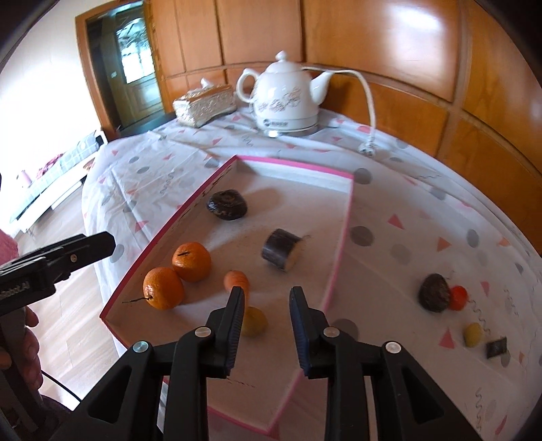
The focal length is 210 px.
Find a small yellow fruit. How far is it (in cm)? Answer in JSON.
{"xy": [254, 322], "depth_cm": 15.4}
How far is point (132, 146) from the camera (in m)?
0.524
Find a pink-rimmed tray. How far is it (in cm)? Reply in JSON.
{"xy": [305, 199], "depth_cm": 27.1}
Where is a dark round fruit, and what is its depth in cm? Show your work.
Position in the image: (228, 206)
Edges: (208, 209), (245, 201)
Span in the image = sqrt((245 - 208)**2 + (209 - 201)**2) = 38 px
Actual span ~ 4.5 cm
Distance from the camera = focal length * actual span / span in the image = 210 * 4.5 / 38 = 24.9 cm
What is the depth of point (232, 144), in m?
0.405
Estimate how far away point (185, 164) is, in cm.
37.3
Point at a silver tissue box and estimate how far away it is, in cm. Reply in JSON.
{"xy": [198, 106], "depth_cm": 49.2}
